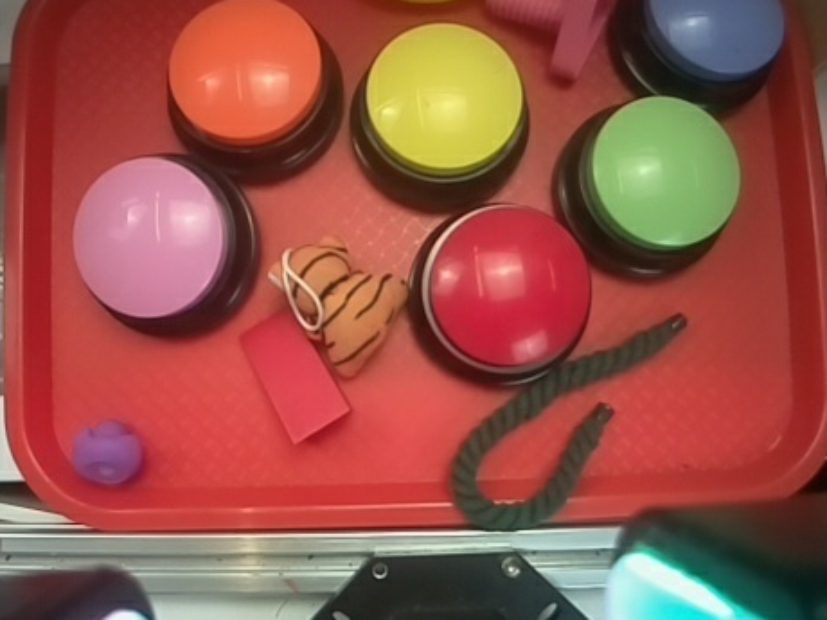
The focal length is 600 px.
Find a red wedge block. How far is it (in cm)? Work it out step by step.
Location: (293, 378)
Endpoints: (265, 391), (320, 358)
Apparent size = √((320 − 265)² + (391 − 358)²) = 64 px
Real size ≈ 3.0 cm
Depth = focal length × real size ÷ apparent size = 600 × 3.0 ÷ 64 = 28.1 cm
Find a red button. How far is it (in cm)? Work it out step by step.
Location: (506, 284)
Endpoints: (457, 221), (556, 360)
Apparent size = √((556 − 457)² + (360 − 221)²) = 171 px
Real size ≈ 7.6 cm
Depth = focal length × real size ÷ apparent size = 600 × 7.6 ÷ 171 = 26.7 cm
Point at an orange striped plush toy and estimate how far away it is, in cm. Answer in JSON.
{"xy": [349, 304], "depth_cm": 25.4}
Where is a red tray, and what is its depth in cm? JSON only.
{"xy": [763, 401], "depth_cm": 29.4}
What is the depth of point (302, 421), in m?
0.27
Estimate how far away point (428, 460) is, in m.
0.29
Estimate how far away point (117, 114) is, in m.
0.29
